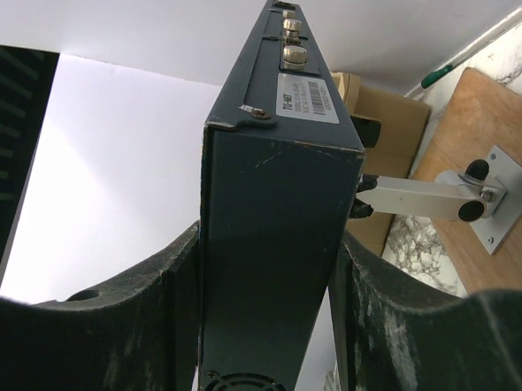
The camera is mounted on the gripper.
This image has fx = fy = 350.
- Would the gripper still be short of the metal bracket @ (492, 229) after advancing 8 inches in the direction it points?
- no
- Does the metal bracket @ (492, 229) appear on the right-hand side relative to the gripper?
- yes
